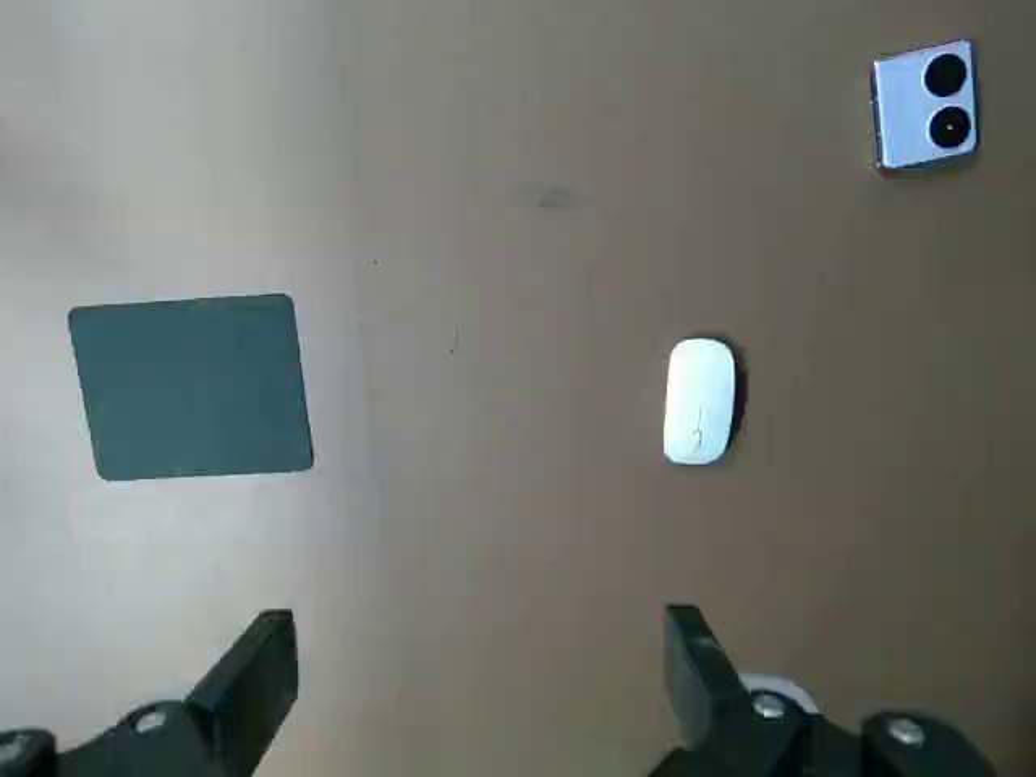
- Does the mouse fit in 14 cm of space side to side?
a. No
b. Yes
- b
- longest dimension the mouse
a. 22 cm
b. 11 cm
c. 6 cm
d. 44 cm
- b
